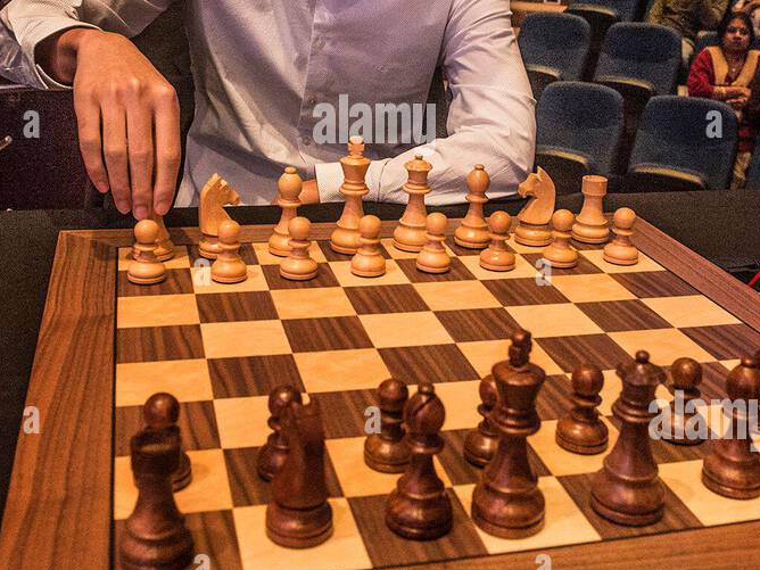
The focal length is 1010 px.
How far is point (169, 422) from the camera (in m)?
0.832
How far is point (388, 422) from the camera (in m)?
0.914
